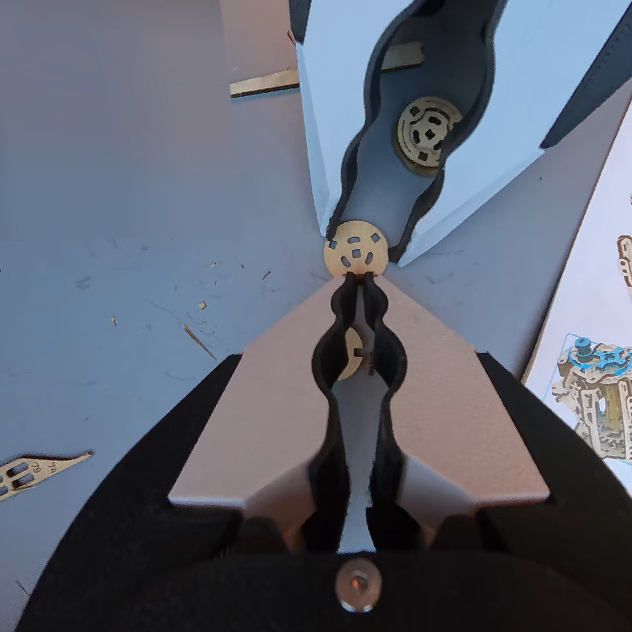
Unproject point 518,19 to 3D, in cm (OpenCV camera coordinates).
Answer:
(4.7, -6.8, 8.5)

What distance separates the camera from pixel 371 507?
6.40 inches

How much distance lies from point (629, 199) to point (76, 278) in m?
0.224

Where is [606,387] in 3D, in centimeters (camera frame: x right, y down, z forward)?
(11.8, 2.9, 14.5)

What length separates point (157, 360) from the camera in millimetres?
169

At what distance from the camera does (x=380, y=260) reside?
15.5 centimetres

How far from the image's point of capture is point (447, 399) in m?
0.080

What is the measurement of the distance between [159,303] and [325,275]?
0.068 meters

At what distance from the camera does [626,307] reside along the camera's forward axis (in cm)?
14.4

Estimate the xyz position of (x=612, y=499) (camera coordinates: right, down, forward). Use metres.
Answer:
(0.048, 0.030, 0.058)

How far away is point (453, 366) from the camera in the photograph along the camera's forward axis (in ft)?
0.290

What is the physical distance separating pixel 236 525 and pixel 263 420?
20 millimetres

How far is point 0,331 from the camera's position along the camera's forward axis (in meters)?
0.174

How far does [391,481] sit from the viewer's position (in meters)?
0.076

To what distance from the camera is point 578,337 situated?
0.146m
